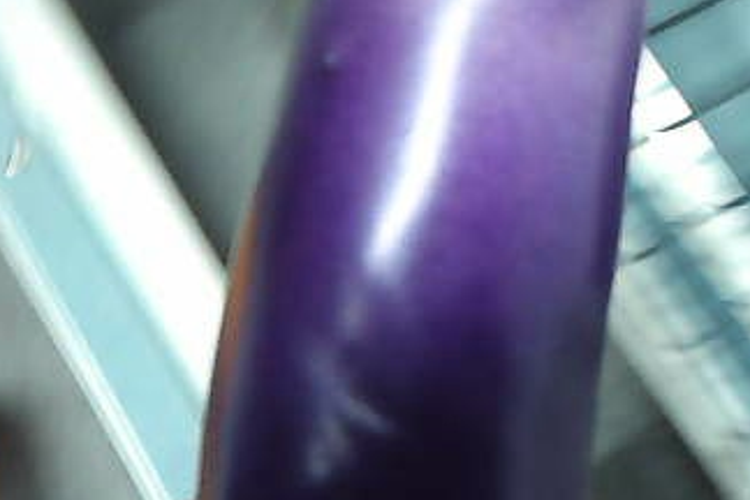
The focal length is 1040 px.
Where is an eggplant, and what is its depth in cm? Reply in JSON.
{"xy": [420, 306], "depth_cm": 7.9}
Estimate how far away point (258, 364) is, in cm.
8.2
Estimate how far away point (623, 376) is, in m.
0.316
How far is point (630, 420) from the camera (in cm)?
31.2
